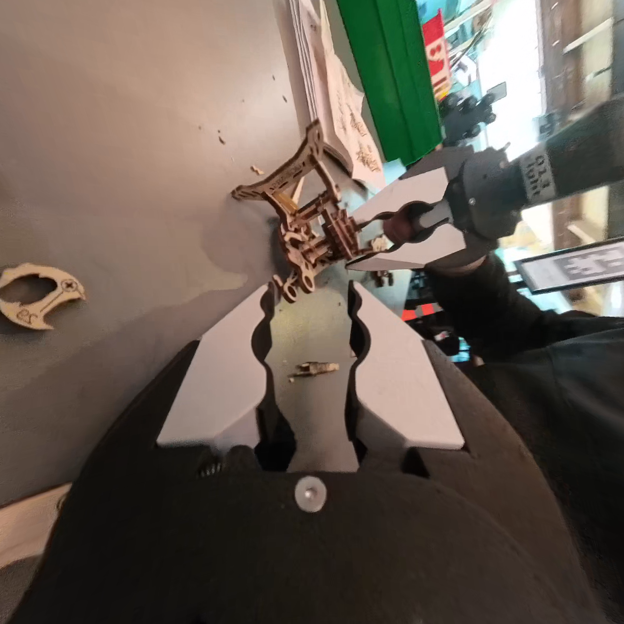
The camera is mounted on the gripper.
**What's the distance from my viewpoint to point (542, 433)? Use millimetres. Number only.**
227

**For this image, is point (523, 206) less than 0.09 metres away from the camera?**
nope

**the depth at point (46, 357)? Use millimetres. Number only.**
73

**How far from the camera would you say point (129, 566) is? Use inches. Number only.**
1.6

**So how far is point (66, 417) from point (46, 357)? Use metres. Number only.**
0.018

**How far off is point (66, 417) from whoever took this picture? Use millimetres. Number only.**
75

